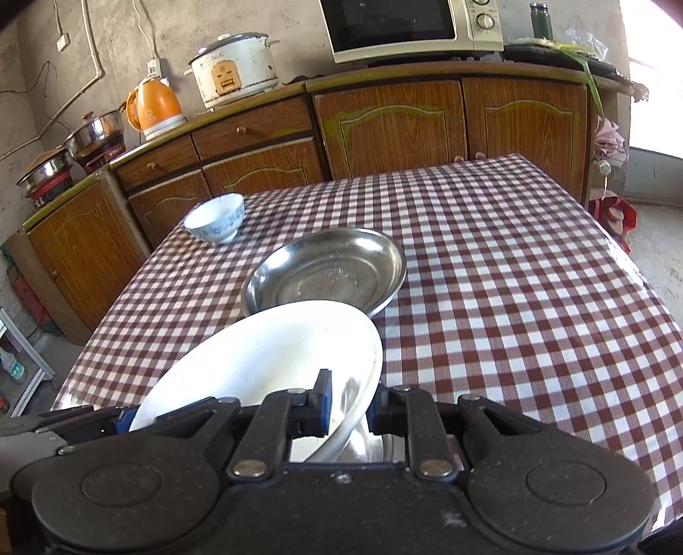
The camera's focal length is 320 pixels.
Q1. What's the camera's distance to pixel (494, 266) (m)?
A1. about 0.382 m

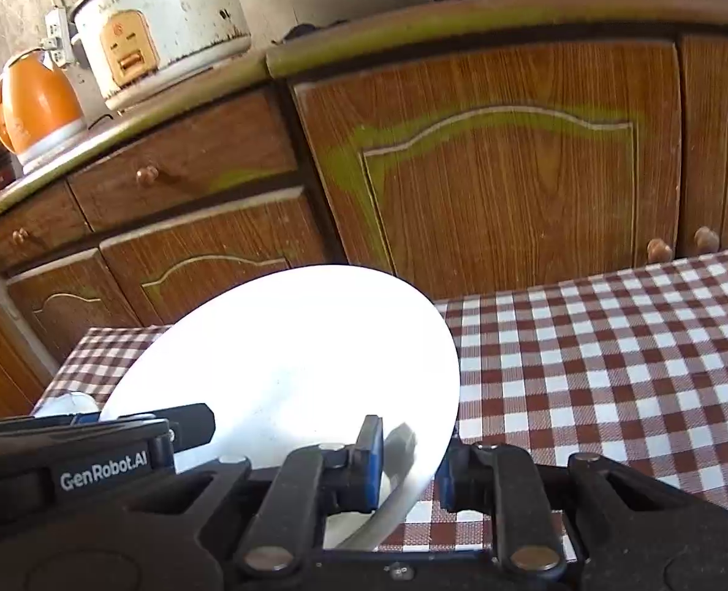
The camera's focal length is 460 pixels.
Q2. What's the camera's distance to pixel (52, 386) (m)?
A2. about 0.482 m

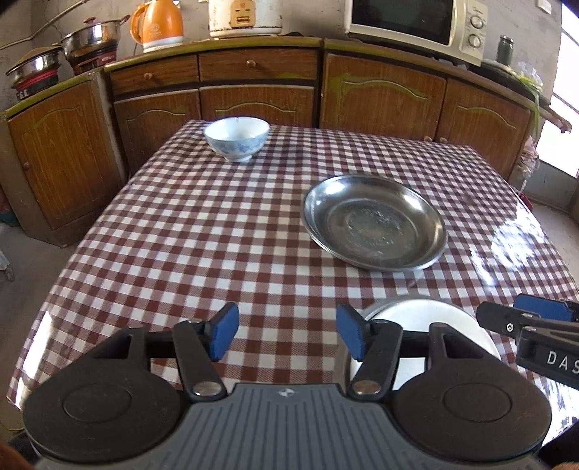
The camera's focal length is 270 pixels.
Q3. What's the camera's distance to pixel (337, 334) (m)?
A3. about 0.261 m

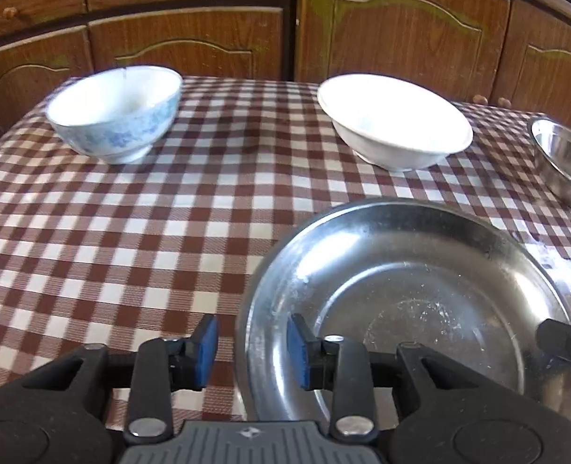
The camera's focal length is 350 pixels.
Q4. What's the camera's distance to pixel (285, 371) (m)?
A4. about 0.162 m

